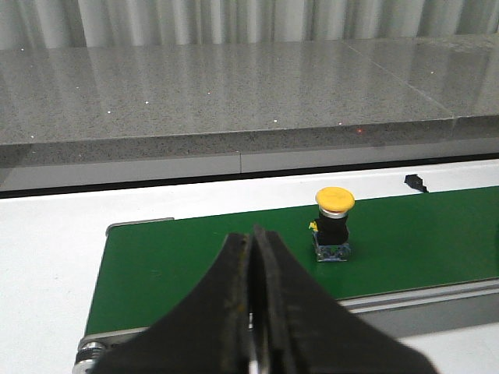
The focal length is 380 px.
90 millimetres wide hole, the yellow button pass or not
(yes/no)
yes
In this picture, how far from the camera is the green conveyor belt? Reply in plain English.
430 millimetres or so.
